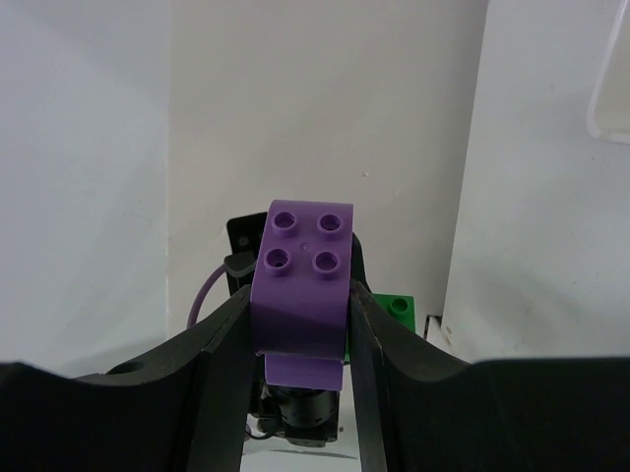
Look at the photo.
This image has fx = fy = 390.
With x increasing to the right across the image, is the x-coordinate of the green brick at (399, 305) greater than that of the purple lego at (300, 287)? yes
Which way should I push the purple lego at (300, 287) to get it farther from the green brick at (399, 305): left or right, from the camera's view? left
